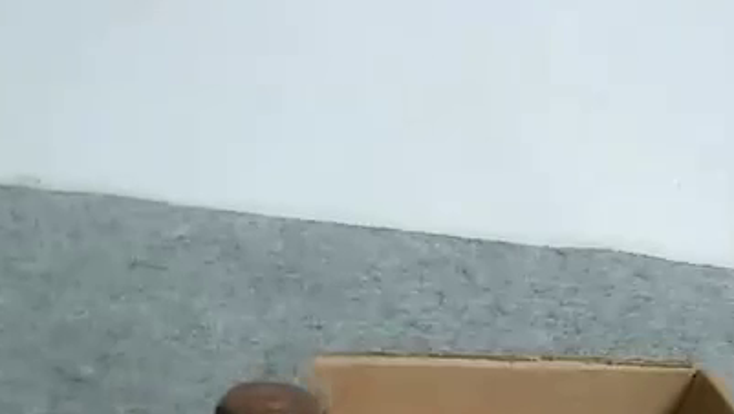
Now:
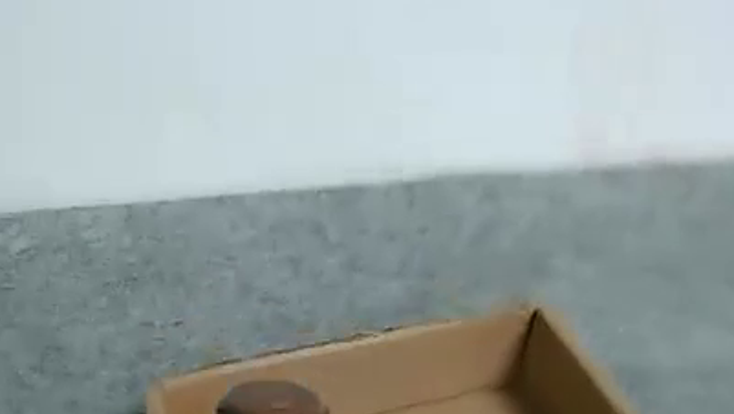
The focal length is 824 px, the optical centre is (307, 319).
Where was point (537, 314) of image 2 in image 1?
[698, 373]
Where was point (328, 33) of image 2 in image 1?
[513, 86]
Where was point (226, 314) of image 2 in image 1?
[366, 327]
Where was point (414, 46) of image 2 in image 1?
[594, 114]
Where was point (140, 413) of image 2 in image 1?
hidden
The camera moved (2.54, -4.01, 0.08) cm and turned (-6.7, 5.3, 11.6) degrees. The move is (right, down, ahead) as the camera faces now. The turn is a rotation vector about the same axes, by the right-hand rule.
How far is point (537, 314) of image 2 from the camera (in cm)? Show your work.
Match in image 1: (698, 373)
Lens distortion: small
Corrected for the turn = (698, 373) rotated by (6.7, -5.3, -11.6) degrees = (603, 207)
Disparity in y = 207 - 314 = -107 px
Pixels from centre = 207 - 319 = -112 px
Depth = (focal length * move down - pixels from centre * move ahead) / disparity = (824 * (-4.01) - (-112) * 0.08) / (-107) = (-3304.24 - (-8.96)) / (-107) = -3295.28 / (-107) = 30.8 cm
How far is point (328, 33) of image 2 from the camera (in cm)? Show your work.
Match in image 1: (513, 86)
Lens distortion: small
Corrected for the turn = (513, 86) rotated by (6.7, -5.3, -11.6) degrees = (379, -47)
Disparity in y = -47 - 33 = -80 px
Pixels from centre = -47 - 319 = -366 px
Depth = (focal length * move down - pixels from centre * move ahead) / disparity = (824 * (-4.01) - (-366) * 0.08) / (-80) = (-3304.24 - (-29.28)) / (-80) = -3274.96 / (-80) = 40.9 cm
